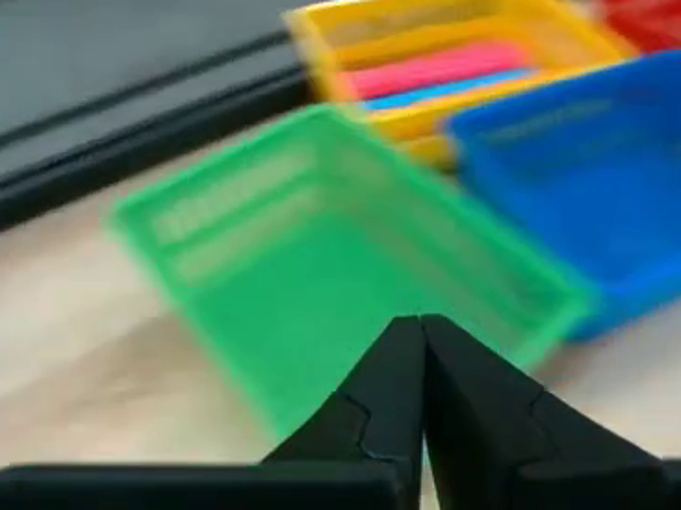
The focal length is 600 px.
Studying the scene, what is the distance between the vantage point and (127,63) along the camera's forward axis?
1945mm

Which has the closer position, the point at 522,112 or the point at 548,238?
the point at 548,238

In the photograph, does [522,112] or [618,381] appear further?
[522,112]

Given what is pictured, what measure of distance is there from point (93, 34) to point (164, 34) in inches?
9.57

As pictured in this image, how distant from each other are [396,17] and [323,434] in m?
0.340

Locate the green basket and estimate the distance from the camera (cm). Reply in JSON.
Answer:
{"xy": [327, 255], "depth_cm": 28.8}

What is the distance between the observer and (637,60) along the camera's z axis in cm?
30.1

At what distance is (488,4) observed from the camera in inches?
14.81

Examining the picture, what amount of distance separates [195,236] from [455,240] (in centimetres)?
11.3

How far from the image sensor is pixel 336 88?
29.6cm

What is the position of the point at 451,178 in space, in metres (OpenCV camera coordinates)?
(0.057, -0.039, 0.306)

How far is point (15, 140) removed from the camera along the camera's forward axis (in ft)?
5.606

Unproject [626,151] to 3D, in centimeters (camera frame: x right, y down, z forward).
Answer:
(16.3, -5.9, 33.2)

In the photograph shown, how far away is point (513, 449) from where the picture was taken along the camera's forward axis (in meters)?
0.061

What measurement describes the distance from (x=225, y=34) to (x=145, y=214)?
197.0 centimetres

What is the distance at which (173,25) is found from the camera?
2098 millimetres

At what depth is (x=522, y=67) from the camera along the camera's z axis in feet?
1.183

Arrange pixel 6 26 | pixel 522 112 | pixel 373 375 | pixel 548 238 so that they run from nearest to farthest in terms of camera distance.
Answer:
1. pixel 373 375
2. pixel 548 238
3. pixel 522 112
4. pixel 6 26
